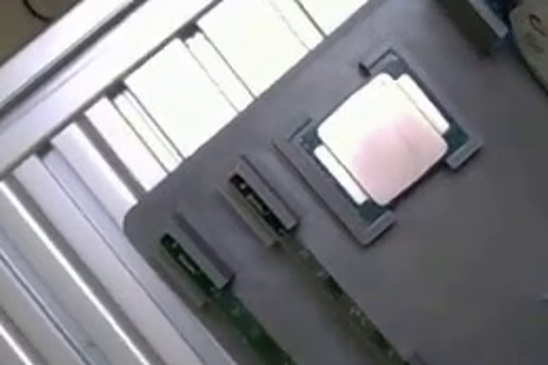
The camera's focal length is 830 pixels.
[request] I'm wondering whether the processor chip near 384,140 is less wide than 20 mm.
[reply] no
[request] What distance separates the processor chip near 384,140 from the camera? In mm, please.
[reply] 330 mm
